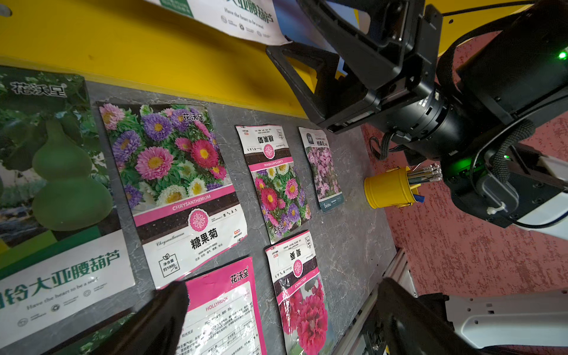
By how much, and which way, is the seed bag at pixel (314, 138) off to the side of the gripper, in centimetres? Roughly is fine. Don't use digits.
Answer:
right seven centimetres
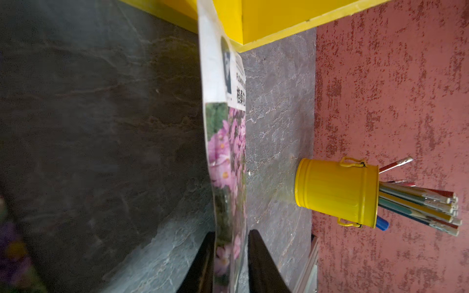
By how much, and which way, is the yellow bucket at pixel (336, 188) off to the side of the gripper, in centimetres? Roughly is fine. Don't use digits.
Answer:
right sixteen centimetres
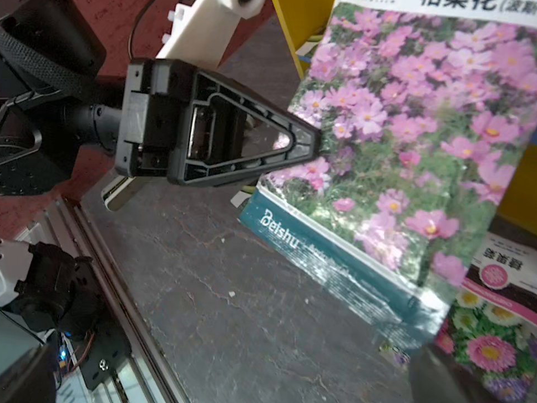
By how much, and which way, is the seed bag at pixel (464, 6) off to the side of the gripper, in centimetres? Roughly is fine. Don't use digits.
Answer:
right ten centimetres
